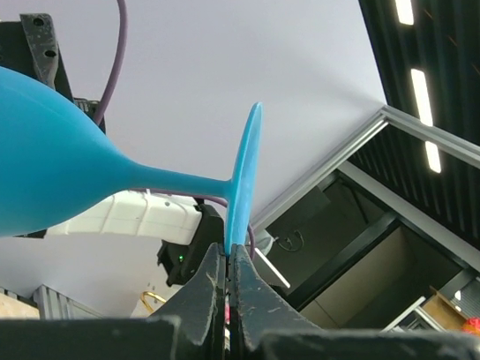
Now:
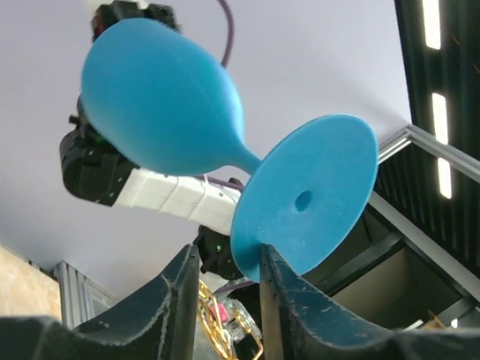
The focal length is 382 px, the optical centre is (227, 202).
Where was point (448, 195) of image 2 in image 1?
[438, 169]
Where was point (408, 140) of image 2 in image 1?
[385, 122]
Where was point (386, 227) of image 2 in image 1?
[381, 207]
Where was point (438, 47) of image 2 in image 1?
[411, 22]
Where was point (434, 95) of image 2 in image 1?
[413, 71]
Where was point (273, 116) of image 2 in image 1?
[242, 113]
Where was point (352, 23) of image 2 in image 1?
[311, 8]
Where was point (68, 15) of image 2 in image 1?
hidden
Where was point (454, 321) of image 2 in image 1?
[458, 293]
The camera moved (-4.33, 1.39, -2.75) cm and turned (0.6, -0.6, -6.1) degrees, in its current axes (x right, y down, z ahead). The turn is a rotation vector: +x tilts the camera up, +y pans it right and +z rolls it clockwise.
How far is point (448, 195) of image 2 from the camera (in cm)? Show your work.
In image 1: (438, 169)
Lens distortion: small
Corrected for the turn = (438, 169) rotated by (-0.6, 0.6, 6.1) degrees = (445, 196)
Disparity in x = 445 - 448 = -3 px, too small to triangulate
Depth by eye ≈ 327.1 cm
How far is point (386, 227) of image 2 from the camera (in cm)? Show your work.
In image 1: (381, 207)
Lens distortion: small
Corrected for the turn = (381, 207) rotated by (-0.6, 0.6, 6.1) degrees = (384, 228)
Disparity in x = 384 - 386 = -2 px, too small to triangulate
Depth by eye ≈ 429.9 cm
